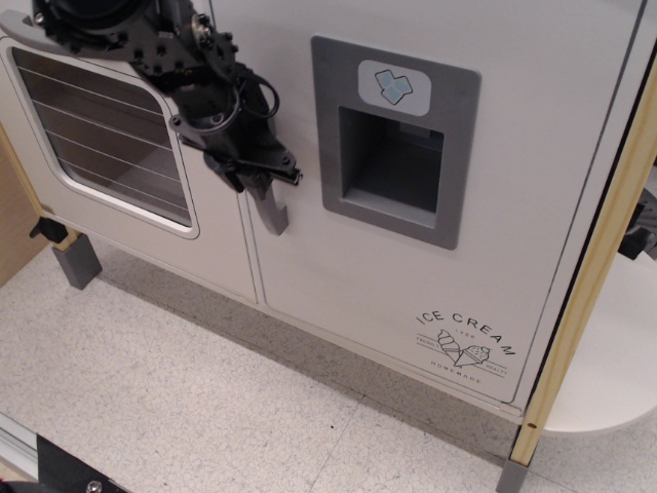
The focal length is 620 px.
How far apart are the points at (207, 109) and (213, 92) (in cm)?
1.7
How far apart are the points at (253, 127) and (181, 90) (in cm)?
6.8
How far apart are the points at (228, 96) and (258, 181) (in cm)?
7.7
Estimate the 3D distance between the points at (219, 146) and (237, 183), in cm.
6.7
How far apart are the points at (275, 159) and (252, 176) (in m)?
0.03
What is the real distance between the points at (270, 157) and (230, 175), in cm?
5.4
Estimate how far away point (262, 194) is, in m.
0.46
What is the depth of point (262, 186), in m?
0.44
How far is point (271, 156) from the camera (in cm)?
42.4
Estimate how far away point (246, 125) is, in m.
0.41
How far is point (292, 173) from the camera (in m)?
0.42
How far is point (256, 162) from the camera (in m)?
0.42
